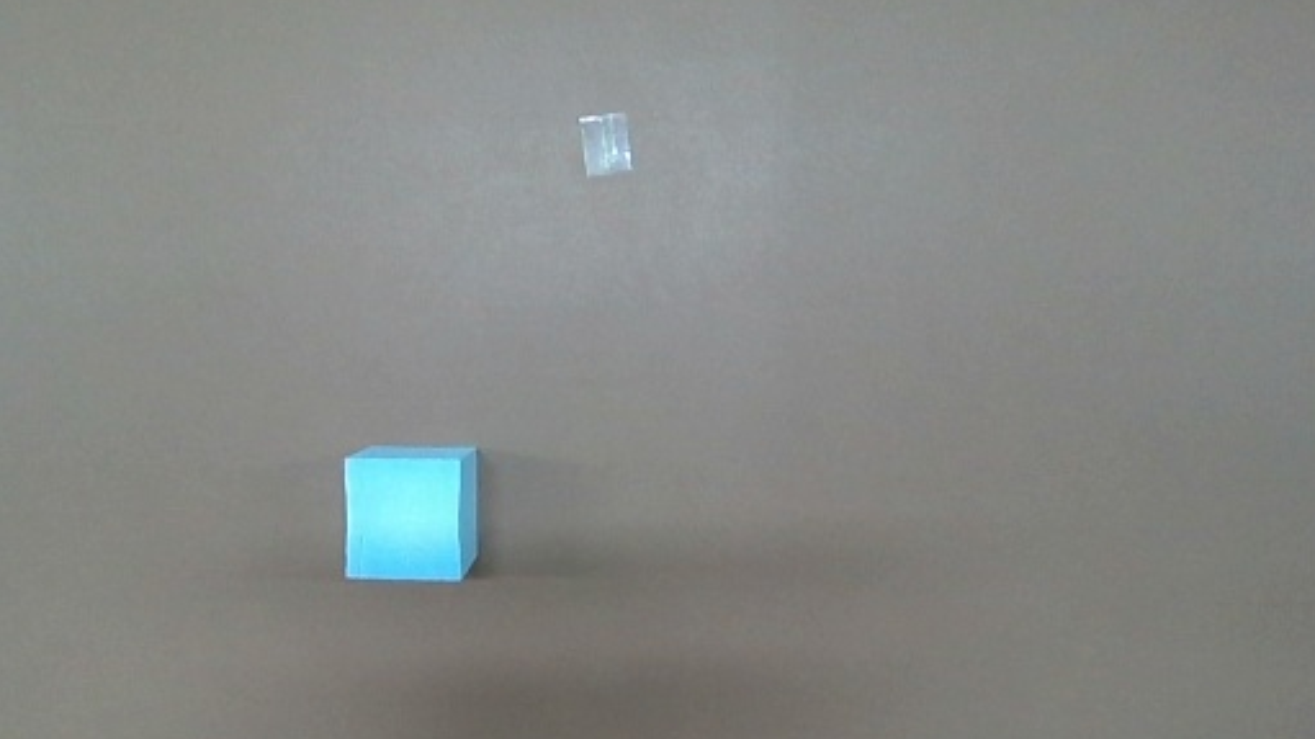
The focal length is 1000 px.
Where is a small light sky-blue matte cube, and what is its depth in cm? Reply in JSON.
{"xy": [410, 495], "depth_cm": 49.5}
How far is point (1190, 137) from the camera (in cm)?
49.9
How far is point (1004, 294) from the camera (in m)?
0.517
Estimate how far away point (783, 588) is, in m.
0.548
